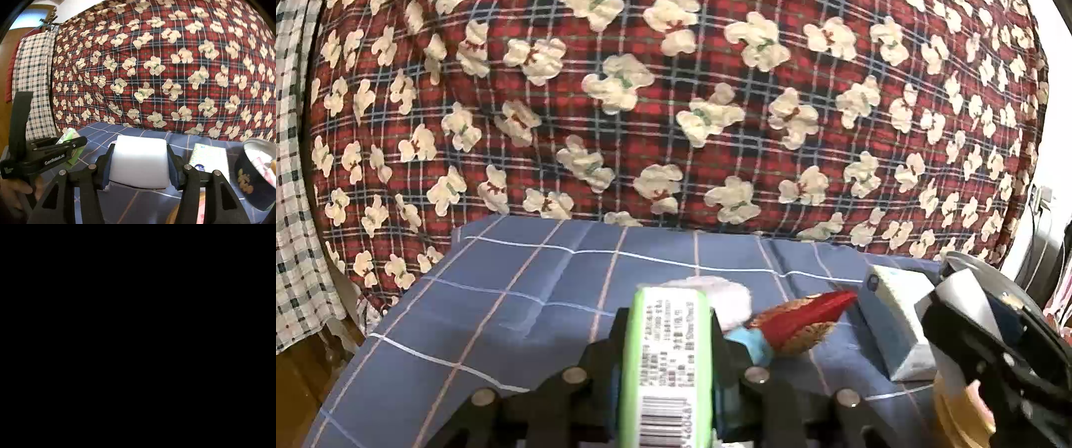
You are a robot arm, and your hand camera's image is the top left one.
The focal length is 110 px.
Quick one: how much further out is point (78,113) than the white foam block at (139,162) (millimetres)?
~507mm.

Where along the depth axis is point (84,125), counting from the camera (millimetres)?
~606mm.

How far is point (114,39) from me, looking through this camera (millimetres)?
~353mm.

Give me the range from the camera to point (130,152). Report lengths in millimetres.
~101mm.

